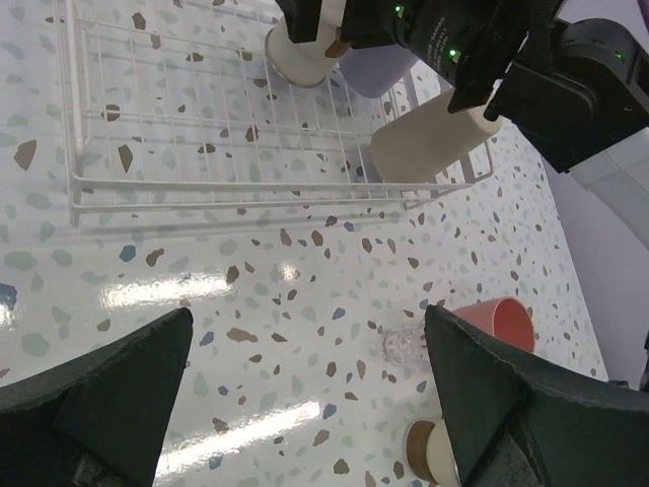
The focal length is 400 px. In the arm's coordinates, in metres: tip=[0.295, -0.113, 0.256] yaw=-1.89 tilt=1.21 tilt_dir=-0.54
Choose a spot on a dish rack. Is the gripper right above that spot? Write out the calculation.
Dish rack: at (184, 121)
Spot straight below the gripper: (179, 345)
Gap right in the image ≈ -0.020 m
Gap up in the image ≈ 0.223 m
Image right, in the arm's axes = (cos(yaw), sin(yaw)) = (cos(-1.89), sin(-1.89)) = (-0.314, -0.949)
Image up, in the arm's axes = (-sin(yaw), cos(yaw)) = (0.949, -0.314)
Move = gap right × image right + gap up × image up = -0.020 × (-0.314, -0.949) + 0.223 × (0.949, -0.314) = (0.218, -0.051) m
Goal = tip + move = (0.295, -0.113) + (0.218, -0.051) = (0.513, -0.164) m
Distance to move = √(0.218² + (-0.051)²) = 0.224 m
Lined up (within 0.02 m)? 0.224 ≥ 0.02, so no
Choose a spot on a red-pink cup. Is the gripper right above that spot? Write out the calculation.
Red-pink cup: at (503, 319)
Spot straight below the gripper: (179, 345)
Gap right in the image ≈ 0.359 m
Gap up in the image ≈ 0.038 m
Image right, in the arm's axes = (cos(yaw), sin(yaw)) = (cos(-1.89), sin(-1.89)) = (-0.314, -0.949)
Image up, in the arm's axes = (-sin(yaw), cos(yaw)) = (0.949, -0.314)
Move = gap right × image right + gap up × image up = 0.359 × (-0.314, -0.949) + 0.038 × (0.949, -0.314) = (-0.077, -0.353) m
Goal = tip + move = (0.295, -0.113) + (-0.077, -0.353) = (0.218, -0.466) m
Distance to move = √((-0.077)² + (-0.353)²) = 0.361 m
Lined up (within 0.02 m)? 0.361 ≥ 0.02, so no
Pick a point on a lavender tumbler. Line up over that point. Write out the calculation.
Lavender tumbler: at (370, 70)
Spot straight below the gripper: (179, 345)
Gap right in the image ≈ 0.161 m
Gap up in the image ≈ 0.308 m
Image right, in the arm's axes = (cos(yaw), sin(yaw)) = (cos(-1.89), sin(-1.89)) = (-0.314, -0.949)
Image up, in the arm's axes = (-sin(yaw), cos(yaw)) = (0.949, -0.314)
Move = gap right × image right + gap up × image up = 0.161 × (-0.314, -0.949) + 0.308 × (0.949, -0.314) = (0.242, -0.250) m
Goal = tip + move = (0.295, -0.113) + (0.242, -0.250) = (0.537, -0.363) m
Distance to move = √(0.242² + (-0.250)²) = 0.348 m
Lined up before moving (within 0.02 m)? 0.348 ≥ 0.02, so no
